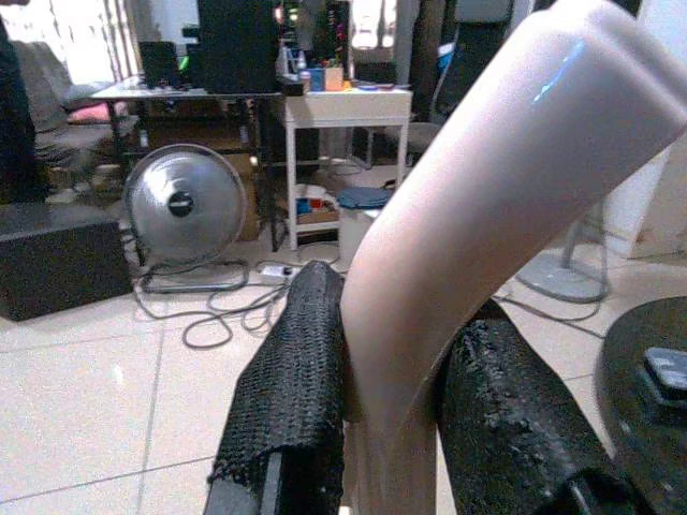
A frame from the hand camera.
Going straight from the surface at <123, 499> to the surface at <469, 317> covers 40.3 inches.
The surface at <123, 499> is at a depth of 33.7 inches.
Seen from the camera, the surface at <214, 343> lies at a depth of 50.0 inches.
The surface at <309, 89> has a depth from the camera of 61.6 inches.
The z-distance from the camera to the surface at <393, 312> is 2.7 inches.
